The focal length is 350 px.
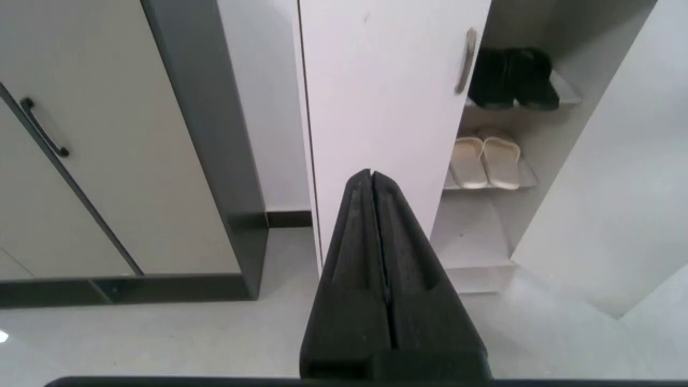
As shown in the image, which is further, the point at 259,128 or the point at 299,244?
the point at 299,244

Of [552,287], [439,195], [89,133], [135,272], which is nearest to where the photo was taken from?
[89,133]

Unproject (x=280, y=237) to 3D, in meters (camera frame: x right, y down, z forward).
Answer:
(-0.200, 0.122, 1.123)

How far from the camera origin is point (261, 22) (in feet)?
2.40

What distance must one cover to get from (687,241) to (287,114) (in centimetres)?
85.9

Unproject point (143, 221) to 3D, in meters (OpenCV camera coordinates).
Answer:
(-0.416, 0.048, 0.731)

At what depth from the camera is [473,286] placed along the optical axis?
0.96 meters

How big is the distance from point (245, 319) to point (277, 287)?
0.399 feet

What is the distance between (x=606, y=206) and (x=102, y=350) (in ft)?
3.94

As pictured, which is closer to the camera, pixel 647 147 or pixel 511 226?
pixel 647 147

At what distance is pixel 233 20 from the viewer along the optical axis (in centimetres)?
73.0

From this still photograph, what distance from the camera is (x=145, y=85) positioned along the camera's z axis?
0.52 meters

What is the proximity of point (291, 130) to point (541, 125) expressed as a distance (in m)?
0.59

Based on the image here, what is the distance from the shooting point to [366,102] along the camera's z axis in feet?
1.81

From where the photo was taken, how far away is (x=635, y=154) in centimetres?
59.5

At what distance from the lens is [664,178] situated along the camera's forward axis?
1.954 ft

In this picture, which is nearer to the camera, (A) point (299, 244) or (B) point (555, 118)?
(B) point (555, 118)

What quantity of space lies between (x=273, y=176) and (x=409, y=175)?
1.625ft

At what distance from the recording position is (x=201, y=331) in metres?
0.92

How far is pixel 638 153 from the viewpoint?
0.59 meters

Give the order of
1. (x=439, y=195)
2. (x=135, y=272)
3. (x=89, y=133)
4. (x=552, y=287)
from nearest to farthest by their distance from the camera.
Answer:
(x=89, y=133)
(x=439, y=195)
(x=135, y=272)
(x=552, y=287)

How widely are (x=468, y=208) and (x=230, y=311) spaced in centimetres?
72.5

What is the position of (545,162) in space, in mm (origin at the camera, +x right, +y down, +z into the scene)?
(432, -77, 745)
